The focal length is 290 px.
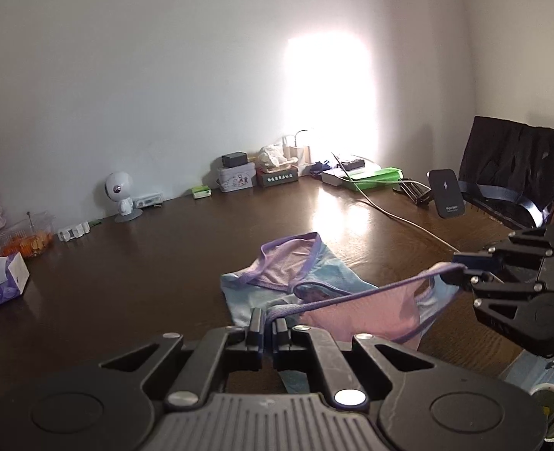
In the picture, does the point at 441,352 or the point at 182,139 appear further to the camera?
the point at 182,139

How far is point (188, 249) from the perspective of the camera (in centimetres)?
50.6

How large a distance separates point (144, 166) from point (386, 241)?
2.252 ft

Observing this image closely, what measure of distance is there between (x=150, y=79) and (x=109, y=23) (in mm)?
245

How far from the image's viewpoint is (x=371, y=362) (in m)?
0.077

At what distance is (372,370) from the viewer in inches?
2.94

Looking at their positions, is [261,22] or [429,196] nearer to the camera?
[429,196]

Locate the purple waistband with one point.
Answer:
(345,297)

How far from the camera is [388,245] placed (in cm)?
43.5

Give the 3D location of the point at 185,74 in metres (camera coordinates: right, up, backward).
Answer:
(-0.258, 0.438, -0.715)

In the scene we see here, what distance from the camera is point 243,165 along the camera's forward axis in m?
0.790

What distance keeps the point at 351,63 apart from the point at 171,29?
1.918 ft

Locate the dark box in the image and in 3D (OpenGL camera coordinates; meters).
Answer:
(278, 178), at (0.003, 0.131, -0.795)

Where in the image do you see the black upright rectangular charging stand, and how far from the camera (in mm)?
[446, 192], 457 mm

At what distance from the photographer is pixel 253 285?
0.371 m

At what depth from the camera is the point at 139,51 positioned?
64.4 centimetres

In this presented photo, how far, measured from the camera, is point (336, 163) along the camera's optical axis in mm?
809

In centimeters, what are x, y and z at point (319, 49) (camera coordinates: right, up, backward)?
(13.9, 57.0, -79.6)

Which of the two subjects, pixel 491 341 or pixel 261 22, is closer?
pixel 491 341

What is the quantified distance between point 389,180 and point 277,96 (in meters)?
0.416
